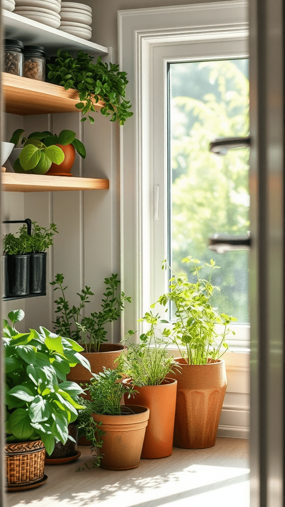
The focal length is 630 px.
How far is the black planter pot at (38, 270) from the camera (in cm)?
287.1
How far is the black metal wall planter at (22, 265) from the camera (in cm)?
277.5
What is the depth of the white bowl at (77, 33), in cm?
299.8
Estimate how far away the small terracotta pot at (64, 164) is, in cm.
297.1
